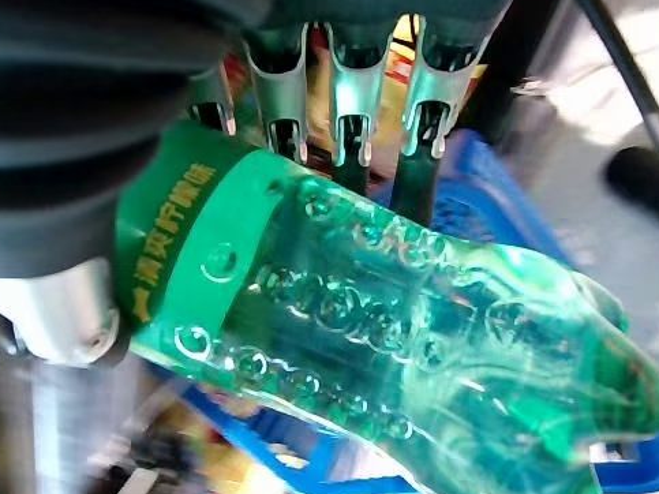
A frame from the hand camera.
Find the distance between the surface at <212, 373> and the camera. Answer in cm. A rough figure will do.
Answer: About 10 cm.
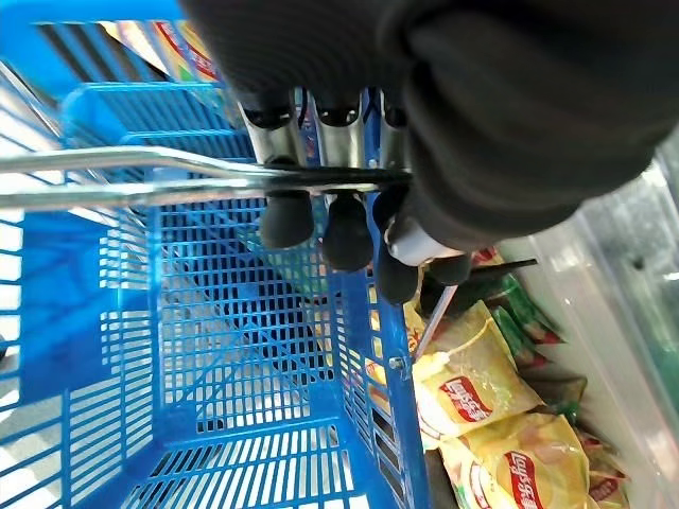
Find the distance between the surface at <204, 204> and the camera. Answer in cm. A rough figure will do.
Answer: About 39 cm.
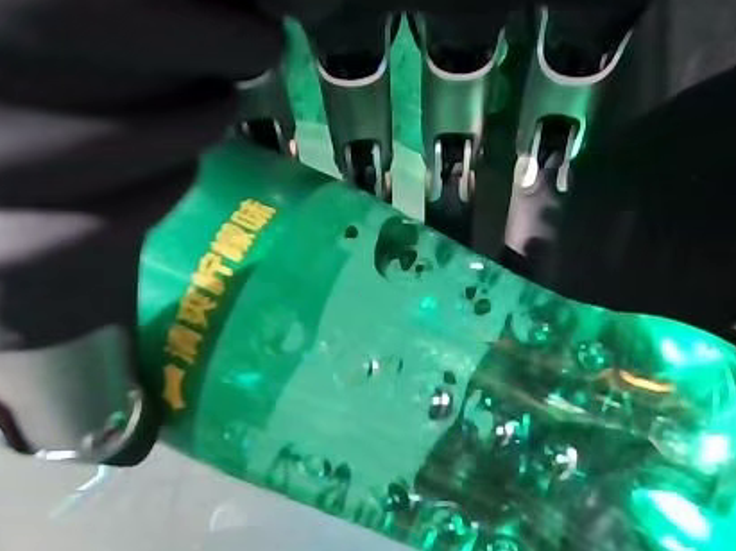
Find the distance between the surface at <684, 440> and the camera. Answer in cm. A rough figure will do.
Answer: About 9 cm.
